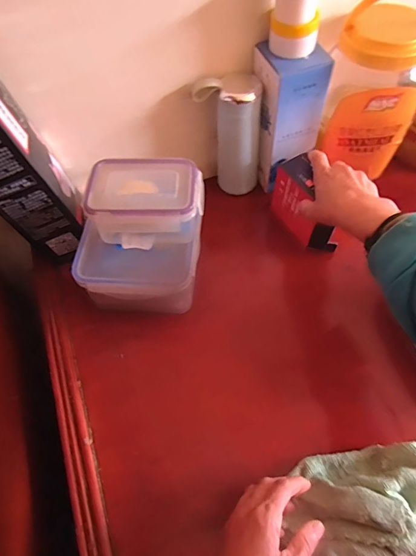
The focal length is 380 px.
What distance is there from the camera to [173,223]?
0.42 metres

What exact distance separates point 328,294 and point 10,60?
1.711ft

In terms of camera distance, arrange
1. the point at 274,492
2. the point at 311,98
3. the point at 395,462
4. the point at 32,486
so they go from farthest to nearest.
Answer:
1. the point at 311,98
2. the point at 32,486
3. the point at 395,462
4. the point at 274,492

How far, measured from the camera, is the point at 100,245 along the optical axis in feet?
1.55

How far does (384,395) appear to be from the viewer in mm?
550

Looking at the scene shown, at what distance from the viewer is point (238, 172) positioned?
0.58 meters

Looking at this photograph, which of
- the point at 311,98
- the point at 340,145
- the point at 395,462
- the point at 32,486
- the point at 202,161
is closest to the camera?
the point at 395,462

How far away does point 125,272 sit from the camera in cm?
48.6

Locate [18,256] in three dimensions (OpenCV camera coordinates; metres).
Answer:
(-0.323, -0.037, 0.651)

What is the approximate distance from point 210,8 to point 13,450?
1.854 ft

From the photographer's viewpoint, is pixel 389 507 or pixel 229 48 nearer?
pixel 389 507

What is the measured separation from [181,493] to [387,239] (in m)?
0.33

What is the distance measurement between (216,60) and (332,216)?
26.4cm

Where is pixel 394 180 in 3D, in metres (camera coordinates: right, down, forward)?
(0.312, -0.163, 0.639)

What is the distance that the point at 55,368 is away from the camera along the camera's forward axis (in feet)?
1.56

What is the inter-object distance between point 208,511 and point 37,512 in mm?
191

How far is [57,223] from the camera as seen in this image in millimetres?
478

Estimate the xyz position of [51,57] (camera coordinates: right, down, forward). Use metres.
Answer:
(-0.186, -0.260, 0.452)

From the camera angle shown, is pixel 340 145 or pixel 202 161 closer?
pixel 340 145

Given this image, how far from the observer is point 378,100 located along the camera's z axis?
1.574 feet

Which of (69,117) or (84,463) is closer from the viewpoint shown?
(84,463)

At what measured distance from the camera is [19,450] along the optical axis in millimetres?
433

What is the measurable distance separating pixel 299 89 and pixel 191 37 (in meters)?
0.15
